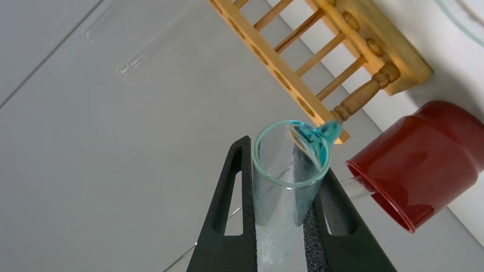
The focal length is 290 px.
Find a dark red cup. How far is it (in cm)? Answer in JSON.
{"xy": [422, 163], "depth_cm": 21.7}
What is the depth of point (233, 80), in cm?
45.0
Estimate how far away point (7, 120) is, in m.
0.501
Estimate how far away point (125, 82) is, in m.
0.472
